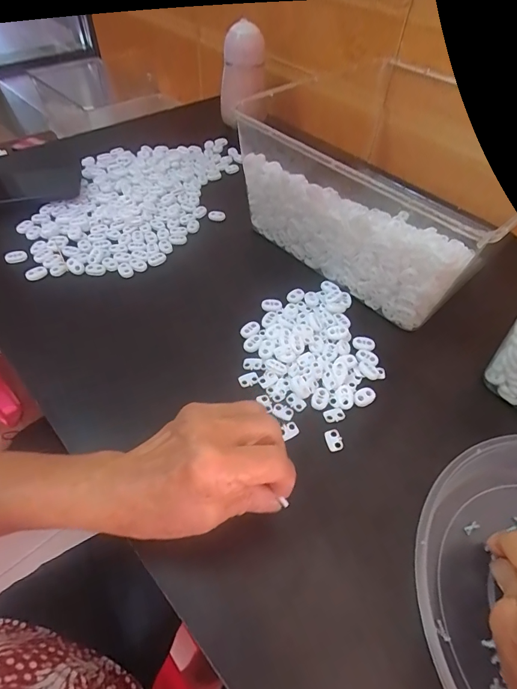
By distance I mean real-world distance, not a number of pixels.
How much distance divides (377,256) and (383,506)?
0.748ft

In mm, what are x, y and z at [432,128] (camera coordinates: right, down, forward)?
(260, -323, 579)

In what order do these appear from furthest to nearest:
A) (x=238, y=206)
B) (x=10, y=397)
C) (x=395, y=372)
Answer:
(x=10, y=397)
(x=238, y=206)
(x=395, y=372)

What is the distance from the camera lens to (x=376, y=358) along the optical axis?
1.268 ft

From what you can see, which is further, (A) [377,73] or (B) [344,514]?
(A) [377,73]

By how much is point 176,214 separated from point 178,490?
404 millimetres

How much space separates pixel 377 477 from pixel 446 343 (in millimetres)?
193

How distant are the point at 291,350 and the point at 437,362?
166 millimetres

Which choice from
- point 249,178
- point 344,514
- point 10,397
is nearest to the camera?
point 344,514

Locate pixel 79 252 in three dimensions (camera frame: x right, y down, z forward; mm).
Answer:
(-215, -110, 467)

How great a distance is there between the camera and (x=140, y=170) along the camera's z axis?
1.904ft

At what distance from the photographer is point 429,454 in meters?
0.332

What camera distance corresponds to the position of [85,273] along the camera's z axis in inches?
17.92

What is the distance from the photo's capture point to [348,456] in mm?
326

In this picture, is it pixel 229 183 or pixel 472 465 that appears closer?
pixel 472 465

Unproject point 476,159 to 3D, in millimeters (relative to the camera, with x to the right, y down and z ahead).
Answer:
(341, -290, 606)

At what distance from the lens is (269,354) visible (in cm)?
38.1

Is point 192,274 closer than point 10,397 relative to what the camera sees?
Yes

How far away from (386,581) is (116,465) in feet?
0.664

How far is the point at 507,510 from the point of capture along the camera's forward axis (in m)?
0.307

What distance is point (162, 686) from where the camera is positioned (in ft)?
1.488

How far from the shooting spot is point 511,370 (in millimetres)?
346

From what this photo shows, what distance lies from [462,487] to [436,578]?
7.4cm
